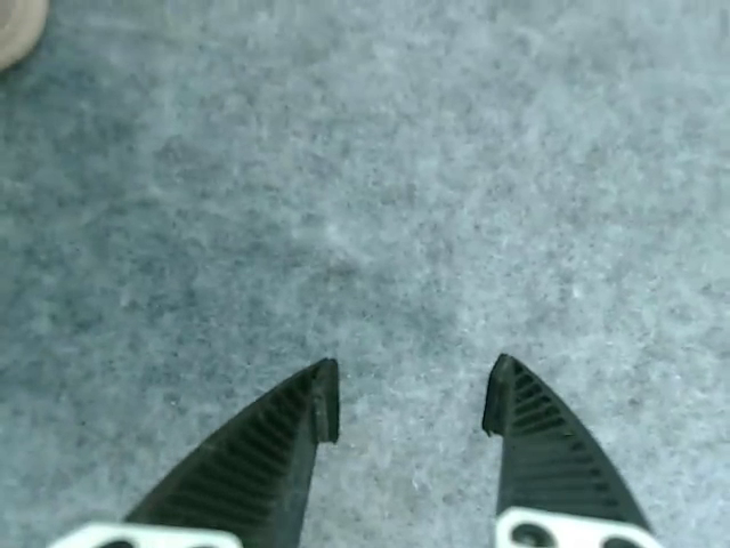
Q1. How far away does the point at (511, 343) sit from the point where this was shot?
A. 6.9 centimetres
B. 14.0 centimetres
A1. B. 14.0 centimetres

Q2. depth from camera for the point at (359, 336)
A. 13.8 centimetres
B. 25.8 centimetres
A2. A. 13.8 centimetres

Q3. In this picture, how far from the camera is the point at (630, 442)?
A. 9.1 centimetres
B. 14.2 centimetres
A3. B. 14.2 centimetres

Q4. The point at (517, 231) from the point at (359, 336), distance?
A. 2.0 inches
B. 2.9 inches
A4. A. 2.0 inches

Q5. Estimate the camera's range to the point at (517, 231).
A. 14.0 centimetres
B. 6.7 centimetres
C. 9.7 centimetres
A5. A. 14.0 centimetres

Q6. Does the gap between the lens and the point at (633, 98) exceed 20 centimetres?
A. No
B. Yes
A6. A. No

